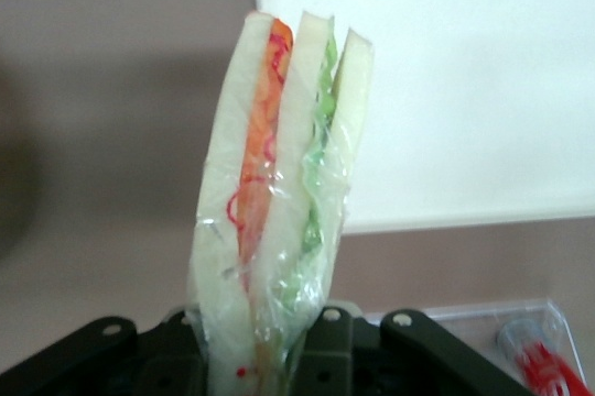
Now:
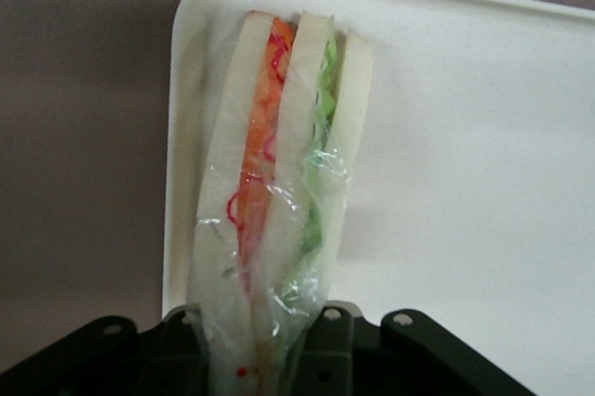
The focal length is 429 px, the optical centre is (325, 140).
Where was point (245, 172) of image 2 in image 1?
moved
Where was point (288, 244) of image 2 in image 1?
moved
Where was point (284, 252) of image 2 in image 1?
moved
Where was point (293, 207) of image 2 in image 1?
moved
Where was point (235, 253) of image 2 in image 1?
moved
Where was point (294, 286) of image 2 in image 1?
moved
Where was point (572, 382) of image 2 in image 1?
[501, 166]
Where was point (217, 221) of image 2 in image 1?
moved
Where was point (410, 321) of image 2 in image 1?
on the gripper
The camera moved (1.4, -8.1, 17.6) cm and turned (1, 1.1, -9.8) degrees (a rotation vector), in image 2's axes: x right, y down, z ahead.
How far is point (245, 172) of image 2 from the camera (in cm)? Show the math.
Same point in image 1: it moved, so can't triangulate
Depth ~ 12.9 cm
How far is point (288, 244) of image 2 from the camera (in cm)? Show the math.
Same point in image 1: it moved, so can't triangulate
Depth ~ 12.1 cm
